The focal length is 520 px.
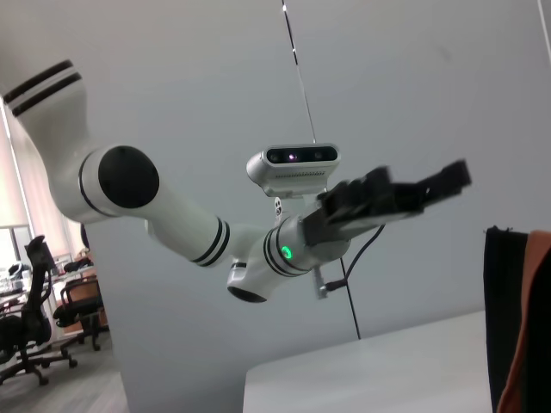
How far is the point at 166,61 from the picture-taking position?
2.772ft

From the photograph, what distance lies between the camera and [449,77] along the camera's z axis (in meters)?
0.85

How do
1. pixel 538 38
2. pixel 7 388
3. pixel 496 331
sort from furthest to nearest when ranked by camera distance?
pixel 7 388 > pixel 538 38 > pixel 496 331

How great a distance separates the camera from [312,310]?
0.86 m

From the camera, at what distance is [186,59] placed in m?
0.84

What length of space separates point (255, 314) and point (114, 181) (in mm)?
457

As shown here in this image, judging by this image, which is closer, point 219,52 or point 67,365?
point 219,52

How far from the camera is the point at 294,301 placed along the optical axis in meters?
0.86

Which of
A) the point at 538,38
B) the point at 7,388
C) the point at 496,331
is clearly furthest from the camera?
the point at 7,388

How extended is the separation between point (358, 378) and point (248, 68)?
0.50 meters

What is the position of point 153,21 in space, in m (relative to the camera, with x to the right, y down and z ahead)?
(-0.205, -0.300, 0.843)

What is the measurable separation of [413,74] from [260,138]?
0.27 m

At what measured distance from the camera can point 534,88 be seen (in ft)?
2.78

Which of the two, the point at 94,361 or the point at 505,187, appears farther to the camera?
the point at 94,361

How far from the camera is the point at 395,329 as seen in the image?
860 millimetres

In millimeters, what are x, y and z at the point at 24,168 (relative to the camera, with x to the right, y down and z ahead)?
(-2254, -348, 4621)

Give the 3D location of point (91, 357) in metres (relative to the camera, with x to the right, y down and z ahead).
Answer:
(-1.316, 1.040, 3.651)

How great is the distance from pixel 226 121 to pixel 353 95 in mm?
210

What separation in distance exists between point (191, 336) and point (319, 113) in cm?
42.4

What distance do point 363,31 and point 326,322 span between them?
47.8cm

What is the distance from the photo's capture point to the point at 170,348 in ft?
2.83

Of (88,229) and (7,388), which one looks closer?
(88,229)

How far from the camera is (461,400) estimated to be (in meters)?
0.57
